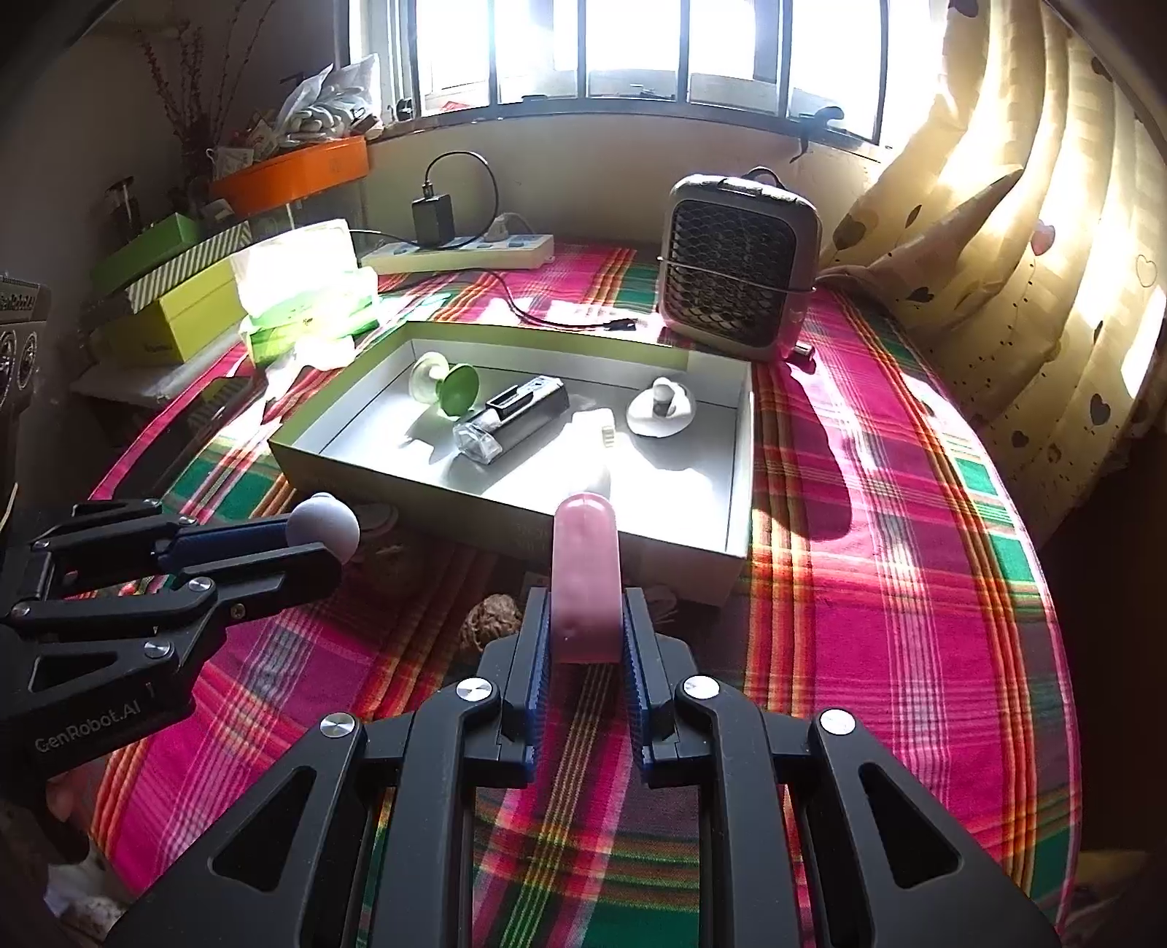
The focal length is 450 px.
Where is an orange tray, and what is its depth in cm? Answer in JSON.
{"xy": [301, 172], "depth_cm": 42.2}
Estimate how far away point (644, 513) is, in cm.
21.0
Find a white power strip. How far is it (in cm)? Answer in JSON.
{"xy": [524, 251], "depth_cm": 45.5}
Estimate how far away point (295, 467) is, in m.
0.203
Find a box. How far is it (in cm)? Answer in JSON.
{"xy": [358, 439], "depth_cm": 25.2}
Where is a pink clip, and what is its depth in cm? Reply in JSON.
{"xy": [585, 548], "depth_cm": 11.5}
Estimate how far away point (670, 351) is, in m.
0.257
